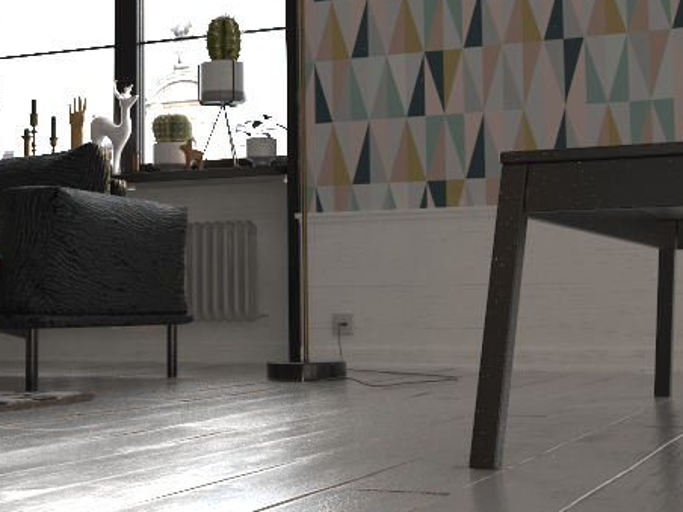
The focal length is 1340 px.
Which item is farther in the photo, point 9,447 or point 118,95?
point 118,95

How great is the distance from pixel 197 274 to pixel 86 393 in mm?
2260

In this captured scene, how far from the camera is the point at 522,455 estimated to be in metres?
2.11

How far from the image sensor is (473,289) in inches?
196

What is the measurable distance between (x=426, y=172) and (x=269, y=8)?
35.3 metres

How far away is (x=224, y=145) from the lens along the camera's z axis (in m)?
40.0

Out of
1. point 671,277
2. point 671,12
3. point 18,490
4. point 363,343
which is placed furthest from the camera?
point 363,343

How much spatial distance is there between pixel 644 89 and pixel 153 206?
1782 mm

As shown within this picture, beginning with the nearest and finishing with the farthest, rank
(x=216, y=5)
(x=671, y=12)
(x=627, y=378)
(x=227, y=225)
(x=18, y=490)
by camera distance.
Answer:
(x=18, y=490) → (x=627, y=378) → (x=671, y=12) → (x=227, y=225) → (x=216, y=5)

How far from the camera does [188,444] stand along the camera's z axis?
7.50 feet

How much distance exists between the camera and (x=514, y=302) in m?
1.96

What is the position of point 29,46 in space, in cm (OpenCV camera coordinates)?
(-1017, -684, 4275)

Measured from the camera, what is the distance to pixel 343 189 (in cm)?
518

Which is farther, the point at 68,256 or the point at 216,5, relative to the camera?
the point at 216,5

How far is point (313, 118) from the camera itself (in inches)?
206

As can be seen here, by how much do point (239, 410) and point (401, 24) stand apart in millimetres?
2429

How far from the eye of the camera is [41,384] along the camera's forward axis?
13.5 feet

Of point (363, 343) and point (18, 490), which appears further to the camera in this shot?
point (363, 343)

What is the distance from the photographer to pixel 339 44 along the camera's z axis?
520 centimetres

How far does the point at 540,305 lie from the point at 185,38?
196 cm

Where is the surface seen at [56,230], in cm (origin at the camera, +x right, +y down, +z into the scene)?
(-81, -7, 376)

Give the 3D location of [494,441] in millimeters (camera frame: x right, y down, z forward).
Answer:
(214, 260, 1920)

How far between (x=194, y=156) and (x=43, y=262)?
5.94 feet
